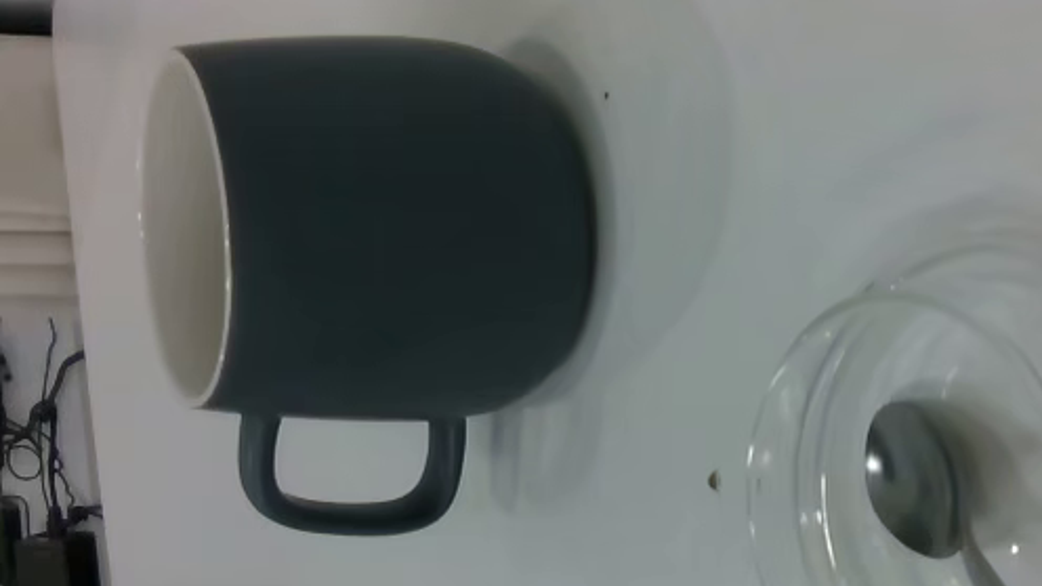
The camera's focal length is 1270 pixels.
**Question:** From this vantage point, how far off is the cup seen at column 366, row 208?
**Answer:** 271 mm

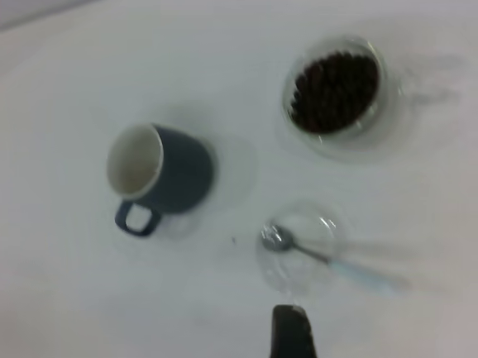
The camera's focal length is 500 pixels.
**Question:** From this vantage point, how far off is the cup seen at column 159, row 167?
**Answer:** 475 mm

